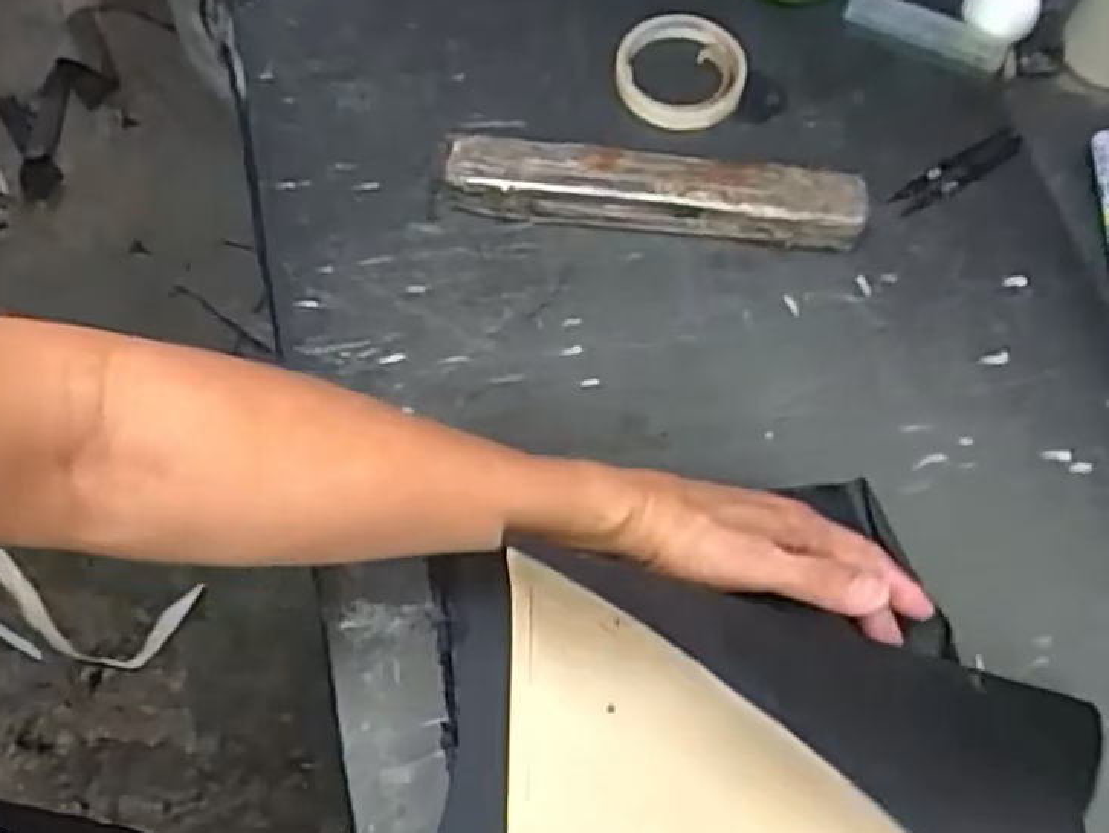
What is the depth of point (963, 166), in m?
0.648
